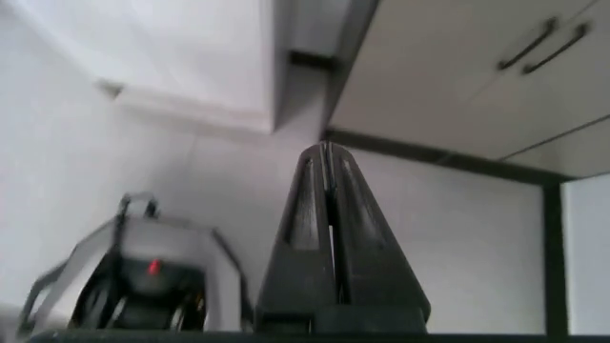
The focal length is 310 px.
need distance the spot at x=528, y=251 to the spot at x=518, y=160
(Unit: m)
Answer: 0.390 m
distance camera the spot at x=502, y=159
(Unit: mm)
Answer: 1144 mm
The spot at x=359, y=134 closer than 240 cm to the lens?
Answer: yes
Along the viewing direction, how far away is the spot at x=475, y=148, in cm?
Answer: 112.0 cm
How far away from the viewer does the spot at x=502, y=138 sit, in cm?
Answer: 101.3 cm
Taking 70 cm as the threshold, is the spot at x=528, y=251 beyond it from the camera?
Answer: yes
